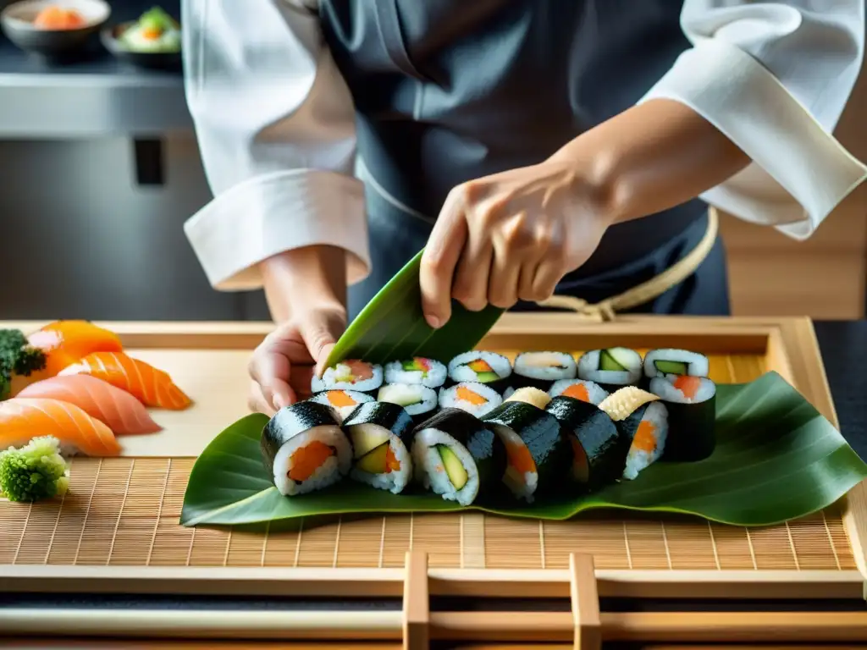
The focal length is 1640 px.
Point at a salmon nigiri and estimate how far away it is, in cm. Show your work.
Position in the image: (96, 402)
Edges: (37, 382), (160, 428)
Size in the image = √((160 − 37)² + (428 − 382)²) = 131 px
True size ≈ 9.0 cm
Depth = focal length × true size ÷ size in the image = 1640 × 9.0 ÷ 131 = 112.7 cm
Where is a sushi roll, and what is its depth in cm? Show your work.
Position in the image: (530, 444)
Edges: (516, 390), (541, 494)
Size in the image = √((541 − 516)² + (494 − 390)²) = 107 px
True size ≈ 6.7 cm
Depth = focal length × true size ÷ size in the image = 1640 × 6.7 ÷ 107 = 102.7 cm
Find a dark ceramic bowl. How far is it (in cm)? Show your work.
Position in the image: (135, 55)
Edges: (101, 35), (179, 69)
Size in the image = √((179 − 101)² + (69 − 35)²) = 85 px
True size ≈ 8.6 cm
Depth = focal length × true size ÷ size in the image = 1640 × 8.6 ÷ 85 = 165.9 cm
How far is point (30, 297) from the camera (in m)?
2.037
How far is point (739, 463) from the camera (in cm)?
107.0
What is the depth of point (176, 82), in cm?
164.5
